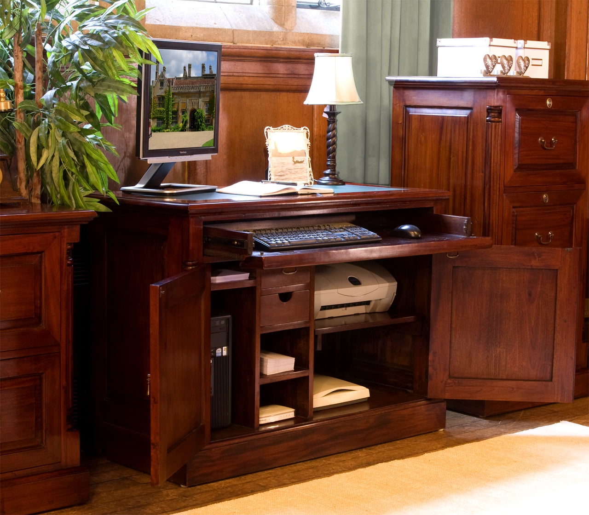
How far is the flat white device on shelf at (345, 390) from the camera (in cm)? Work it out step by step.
Edges: (313, 393), (370, 394)
True span ~ 20.0 cm
Span in the image = sqrt((370 - 313)**2 + (394 - 393)**2) = 57 px
Focal length ~ 850 px
Depth = focal length * true span / span in the image = 850 * 20.0 / 57 = 298.2 cm
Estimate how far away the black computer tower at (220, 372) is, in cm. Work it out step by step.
Edges: (220, 315), (220, 428)
True span ~ 35.1 cm
Span in the image = 428 - 315 = 113 px
Depth = focal length * true span / span in the image = 850 * 35.1 / 113 = 264.0 cm
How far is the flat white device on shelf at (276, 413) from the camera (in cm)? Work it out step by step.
Edges: (259, 416), (294, 409)
True span ~ 11.7 cm
Span in the image = sqrt((294 - 259)**2 + (416 - 409)**2) = 36 px
Depth = focal length * true span / span in the image = 850 * 11.7 / 36 = 276.2 cm
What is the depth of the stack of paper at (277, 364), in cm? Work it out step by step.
Edges: (259, 362), (294, 362)
True span ~ 11.1 cm
Span in the image = 294 - 259 = 35 px
Depth = focal length * true span / span in the image = 850 * 11.1 / 35 = 269.6 cm
